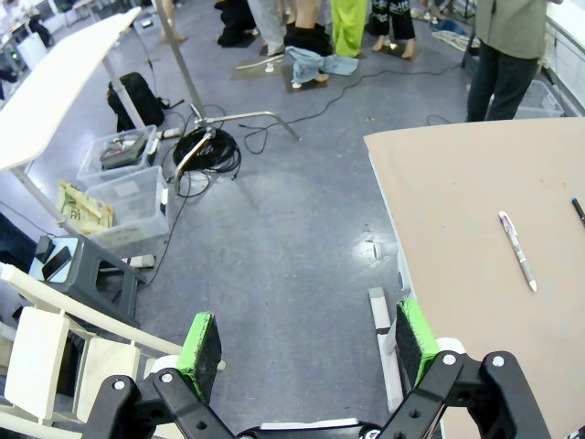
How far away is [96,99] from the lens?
2736mm

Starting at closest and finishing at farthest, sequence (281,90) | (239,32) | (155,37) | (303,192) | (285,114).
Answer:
1. (303,192)
2. (285,114)
3. (281,90)
4. (239,32)
5. (155,37)

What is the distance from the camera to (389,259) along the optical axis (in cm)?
140.8

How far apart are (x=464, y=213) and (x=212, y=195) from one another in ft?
4.812

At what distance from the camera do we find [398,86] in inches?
82.00

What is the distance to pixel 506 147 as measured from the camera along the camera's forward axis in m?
0.541

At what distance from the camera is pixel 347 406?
1.102 meters

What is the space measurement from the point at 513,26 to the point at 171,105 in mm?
2303

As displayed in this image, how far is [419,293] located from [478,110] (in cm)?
147.3

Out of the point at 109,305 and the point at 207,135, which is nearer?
the point at 109,305

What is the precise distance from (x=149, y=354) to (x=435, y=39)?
312.6cm

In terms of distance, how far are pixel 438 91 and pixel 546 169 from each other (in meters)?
1.795

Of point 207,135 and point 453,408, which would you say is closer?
point 453,408

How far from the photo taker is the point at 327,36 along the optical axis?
6.511ft

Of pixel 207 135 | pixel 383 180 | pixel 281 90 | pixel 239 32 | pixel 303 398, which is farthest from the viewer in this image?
pixel 239 32

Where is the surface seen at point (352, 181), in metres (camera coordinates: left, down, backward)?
(-0.313, -0.215, -1.674)

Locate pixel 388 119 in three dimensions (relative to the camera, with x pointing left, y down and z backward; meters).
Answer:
(-0.596, -0.636, -1.900)

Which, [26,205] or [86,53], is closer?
[86,53]

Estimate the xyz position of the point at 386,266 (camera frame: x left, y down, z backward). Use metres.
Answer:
(-0.412, 0.187, -1.394)

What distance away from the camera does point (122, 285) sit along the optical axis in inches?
53.36

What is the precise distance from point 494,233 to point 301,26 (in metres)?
1.909

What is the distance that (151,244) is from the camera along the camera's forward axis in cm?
164.4

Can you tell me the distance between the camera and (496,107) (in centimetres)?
129.2
